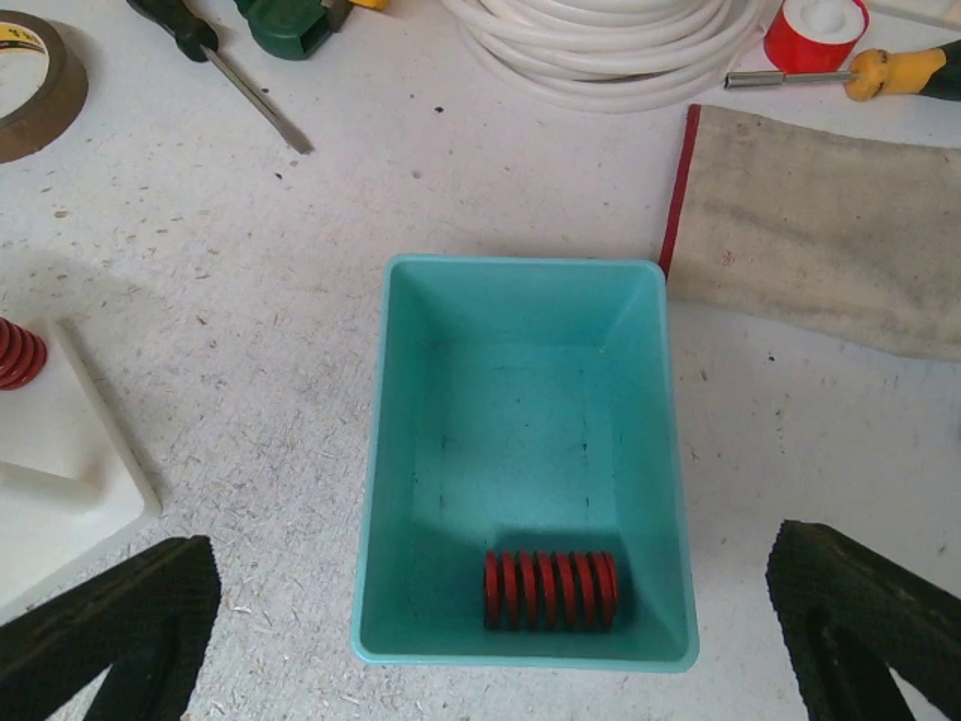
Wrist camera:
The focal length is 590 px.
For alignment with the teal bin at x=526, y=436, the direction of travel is right.
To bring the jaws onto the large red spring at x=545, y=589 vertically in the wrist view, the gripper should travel 10.7 centimetres down.
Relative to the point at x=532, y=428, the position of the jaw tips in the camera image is lower.
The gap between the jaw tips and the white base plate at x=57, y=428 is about 26.1 centimetres.
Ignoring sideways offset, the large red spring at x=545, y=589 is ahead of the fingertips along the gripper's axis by 8.9 centimetres.
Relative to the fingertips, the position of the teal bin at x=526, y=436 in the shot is higher.
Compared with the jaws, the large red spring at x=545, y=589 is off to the right.
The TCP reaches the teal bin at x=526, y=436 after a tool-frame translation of 1.9 centimetres right, 8.2 centimetres down and 15.6 centimetres forward.
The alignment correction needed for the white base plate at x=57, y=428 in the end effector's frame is 19.8 centimetres left and 7.8 centimetres down.
